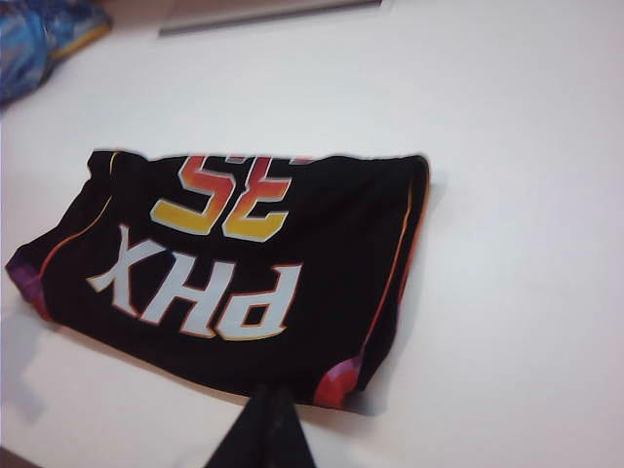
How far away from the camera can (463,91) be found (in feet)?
1.41

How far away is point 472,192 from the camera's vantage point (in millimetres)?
371

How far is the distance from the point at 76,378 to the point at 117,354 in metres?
0.04

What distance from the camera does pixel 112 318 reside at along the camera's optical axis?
15.78 inches

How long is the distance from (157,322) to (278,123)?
250 millimetres

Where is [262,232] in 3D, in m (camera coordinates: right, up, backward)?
(-0.049, 0.000, -0.395)

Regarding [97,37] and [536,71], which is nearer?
[536,71]

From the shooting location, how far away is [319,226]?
0.38 meters

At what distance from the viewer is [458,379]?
30.1 centimetres

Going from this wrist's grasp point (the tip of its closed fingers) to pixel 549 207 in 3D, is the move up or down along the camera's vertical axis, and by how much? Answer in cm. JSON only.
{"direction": "up", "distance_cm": 5.7}

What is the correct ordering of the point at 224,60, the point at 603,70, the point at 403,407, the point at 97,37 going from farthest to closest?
the point at 97,37, the point at 224,60, the point at 603,70, the point at 403,407

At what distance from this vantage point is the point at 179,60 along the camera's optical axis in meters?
0.65

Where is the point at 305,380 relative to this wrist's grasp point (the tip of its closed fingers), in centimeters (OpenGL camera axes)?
(0.1, -6.4, -20.7)

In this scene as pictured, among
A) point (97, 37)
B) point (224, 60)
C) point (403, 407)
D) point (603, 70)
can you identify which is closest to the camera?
point (403, 407)

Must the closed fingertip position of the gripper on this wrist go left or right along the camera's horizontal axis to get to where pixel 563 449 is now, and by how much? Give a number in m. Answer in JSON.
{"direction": "right", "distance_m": 0.153}

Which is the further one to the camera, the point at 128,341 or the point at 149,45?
the point at 149,45

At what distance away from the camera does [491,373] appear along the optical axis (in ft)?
0.97

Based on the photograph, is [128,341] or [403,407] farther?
[128,341]

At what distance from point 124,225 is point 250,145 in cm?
15.8

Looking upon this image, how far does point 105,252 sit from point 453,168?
13.50 inches

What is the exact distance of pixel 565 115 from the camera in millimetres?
377

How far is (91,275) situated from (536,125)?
43.3 centimetres

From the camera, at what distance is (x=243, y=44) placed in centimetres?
61.3

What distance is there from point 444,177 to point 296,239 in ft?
0.46

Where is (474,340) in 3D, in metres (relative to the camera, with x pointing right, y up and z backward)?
(0.109, -0.075, -0.310)

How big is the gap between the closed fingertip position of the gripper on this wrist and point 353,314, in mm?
228

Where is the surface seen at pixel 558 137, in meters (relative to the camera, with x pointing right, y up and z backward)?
(0.199, 0.078, -0.369)
